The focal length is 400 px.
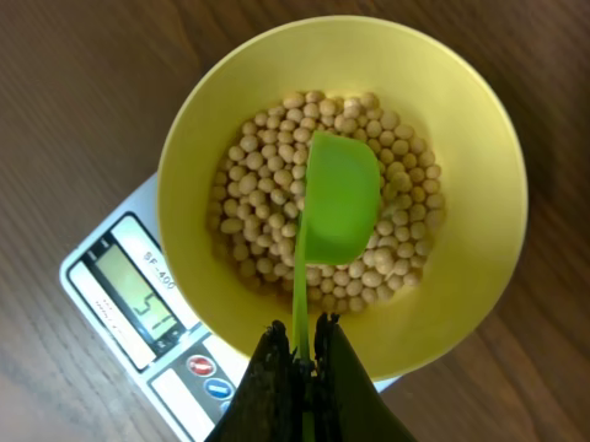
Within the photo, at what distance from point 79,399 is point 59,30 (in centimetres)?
21.3

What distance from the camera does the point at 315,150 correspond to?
0.394ft

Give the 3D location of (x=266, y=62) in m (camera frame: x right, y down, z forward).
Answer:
(-0.010, -0.056, 0.139)

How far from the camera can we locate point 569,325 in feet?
0.657

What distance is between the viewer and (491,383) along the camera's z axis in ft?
0.671

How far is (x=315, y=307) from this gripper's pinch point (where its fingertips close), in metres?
0.072

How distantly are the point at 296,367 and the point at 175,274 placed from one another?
6.9 cm

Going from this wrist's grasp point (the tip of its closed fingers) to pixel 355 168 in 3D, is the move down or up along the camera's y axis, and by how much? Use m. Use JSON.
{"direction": "up", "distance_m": 0.050}

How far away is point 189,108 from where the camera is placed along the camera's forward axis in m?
0.134

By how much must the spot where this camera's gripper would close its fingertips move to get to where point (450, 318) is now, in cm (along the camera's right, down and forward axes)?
(5.3, -0.2, 3.8)

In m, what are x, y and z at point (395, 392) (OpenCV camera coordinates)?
(0.053, 0.090, 0.209)

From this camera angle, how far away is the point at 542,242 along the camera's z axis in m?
0.201

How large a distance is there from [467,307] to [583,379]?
0.411 feet

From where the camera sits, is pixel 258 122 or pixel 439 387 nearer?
pixel 258 122

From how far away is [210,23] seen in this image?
21.6 cm

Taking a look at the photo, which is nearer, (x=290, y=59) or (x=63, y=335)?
(x=290, y=59)

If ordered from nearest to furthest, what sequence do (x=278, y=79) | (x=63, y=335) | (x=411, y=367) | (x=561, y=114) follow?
(x=411, y=367) → (x=278, y=79) → (x=561, y=114) → (x=63, y=335)

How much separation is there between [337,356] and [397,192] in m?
0.105

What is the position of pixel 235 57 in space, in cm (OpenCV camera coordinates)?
(-2.0, -5.4, 13.2)

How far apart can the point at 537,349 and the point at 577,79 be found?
0.450 ft

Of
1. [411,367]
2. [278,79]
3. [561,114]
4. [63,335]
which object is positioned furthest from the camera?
[63,335]

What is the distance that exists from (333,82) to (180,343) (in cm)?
14.5

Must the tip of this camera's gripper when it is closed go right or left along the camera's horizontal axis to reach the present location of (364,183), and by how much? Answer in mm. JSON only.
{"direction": "right", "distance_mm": 22}

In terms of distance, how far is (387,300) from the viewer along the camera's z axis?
164 mm

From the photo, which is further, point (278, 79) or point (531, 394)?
point (531, 394)

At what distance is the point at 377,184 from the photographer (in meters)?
0.122

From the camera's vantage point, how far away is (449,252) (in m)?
0.156
